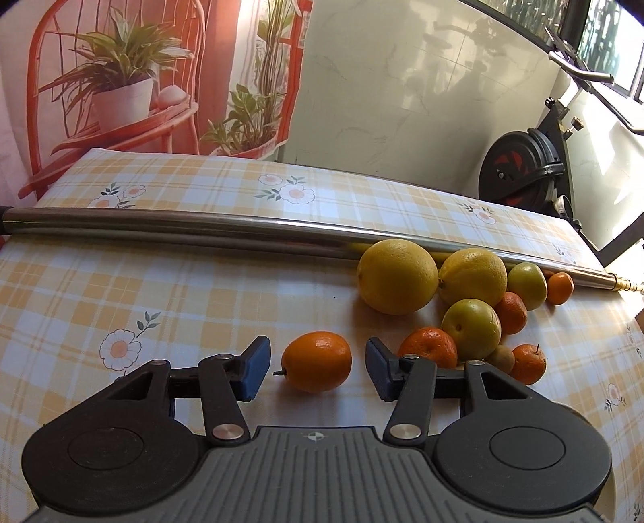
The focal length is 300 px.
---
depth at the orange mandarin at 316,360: 144 mm
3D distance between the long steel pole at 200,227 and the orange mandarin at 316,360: 142 mm
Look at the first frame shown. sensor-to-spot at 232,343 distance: 183 mm
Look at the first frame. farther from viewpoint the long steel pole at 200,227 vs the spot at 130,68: the spot at 130,68
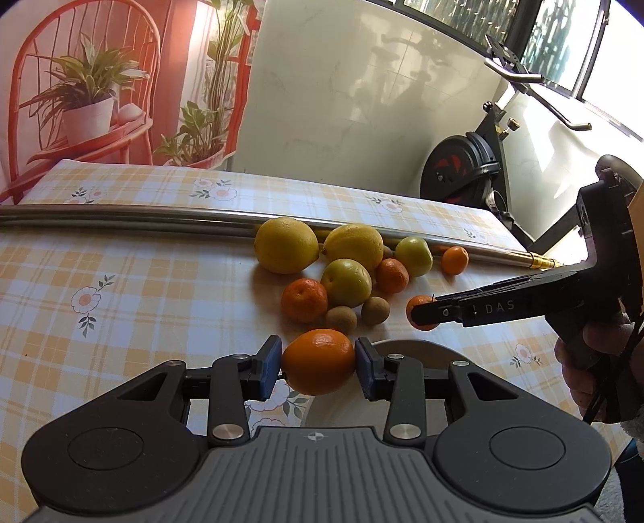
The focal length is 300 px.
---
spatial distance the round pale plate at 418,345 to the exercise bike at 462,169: 1174 mm
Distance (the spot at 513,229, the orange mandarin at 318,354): 1080 mm
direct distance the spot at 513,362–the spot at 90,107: 845 mm
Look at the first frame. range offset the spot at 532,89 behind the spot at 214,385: 937 mm
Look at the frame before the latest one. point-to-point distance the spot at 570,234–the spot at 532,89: 1200 mm
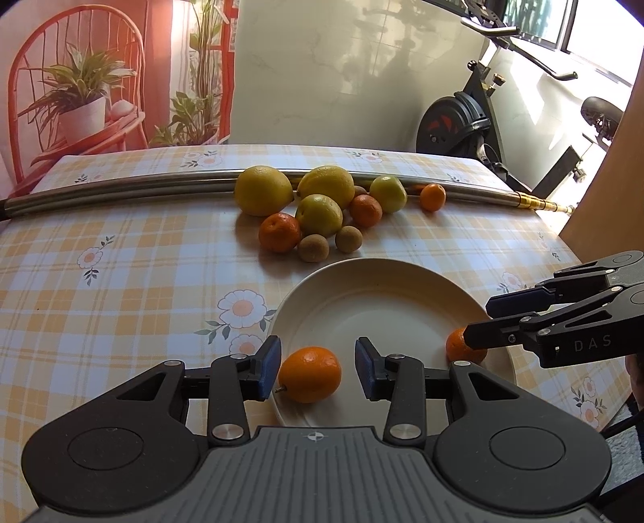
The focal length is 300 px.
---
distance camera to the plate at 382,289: 262 mm
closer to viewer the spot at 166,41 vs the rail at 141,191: the rail at 141,191
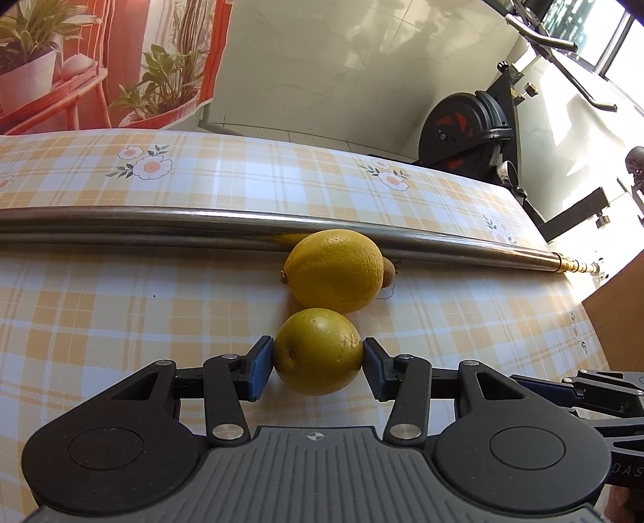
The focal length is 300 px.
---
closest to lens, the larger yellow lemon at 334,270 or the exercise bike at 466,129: the larger yellow lemon
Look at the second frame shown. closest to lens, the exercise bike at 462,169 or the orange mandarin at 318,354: the orange mandarin
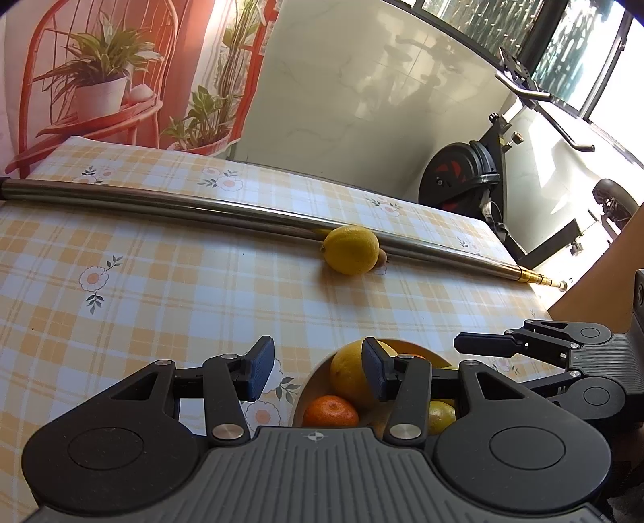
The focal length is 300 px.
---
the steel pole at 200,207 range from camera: 307 mm
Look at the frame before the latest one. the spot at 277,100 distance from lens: 1116 mm
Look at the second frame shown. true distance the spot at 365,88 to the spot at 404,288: 1243 mm
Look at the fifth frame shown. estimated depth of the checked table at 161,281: 252 mm
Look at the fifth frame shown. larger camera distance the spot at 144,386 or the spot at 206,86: the spot at 206,86
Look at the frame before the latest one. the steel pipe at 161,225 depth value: 177 mm
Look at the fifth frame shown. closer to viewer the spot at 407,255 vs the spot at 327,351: the spot at 327,351
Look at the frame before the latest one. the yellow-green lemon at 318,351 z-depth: 131 mm
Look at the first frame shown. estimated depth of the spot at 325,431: 61 mm
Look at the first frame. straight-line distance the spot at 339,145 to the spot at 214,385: 1335 mm
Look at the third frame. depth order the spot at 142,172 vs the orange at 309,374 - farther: the spot at 142,172
